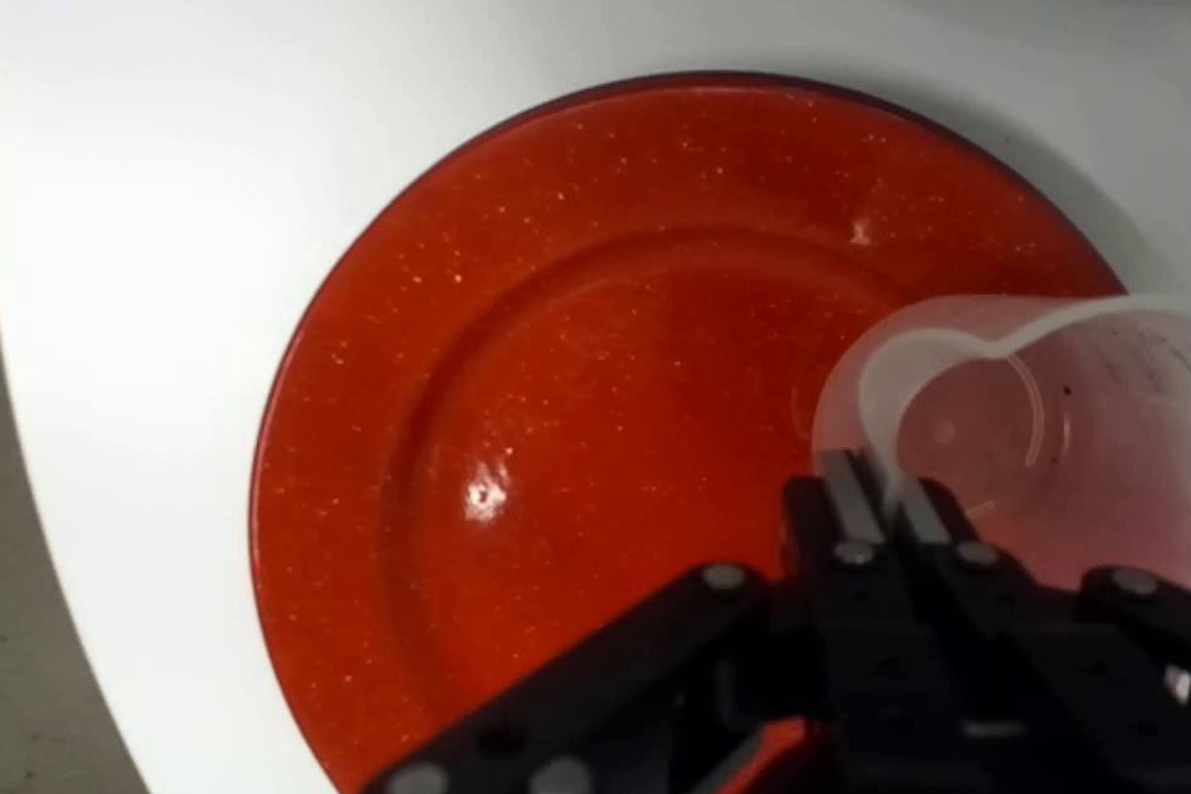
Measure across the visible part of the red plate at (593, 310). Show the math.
Physical size ≈ 22.4 cm
Edges: (254, 552), (991, 159)
Size in pixels = √((991 - 254)² + (552 - 159)²) = 835 px
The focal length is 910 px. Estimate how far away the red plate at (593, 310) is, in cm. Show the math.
Depth = focal length · physical size / size in pixels = 910 · 22.4 / 835 = 24.4 cm
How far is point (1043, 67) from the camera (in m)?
0.243
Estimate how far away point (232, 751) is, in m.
0.318
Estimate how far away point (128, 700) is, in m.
0.318
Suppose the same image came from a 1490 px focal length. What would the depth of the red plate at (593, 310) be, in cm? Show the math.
Depth = focal length · physical size / size in pixels = 1490 · 22.4 / 835 = 40.0 cm
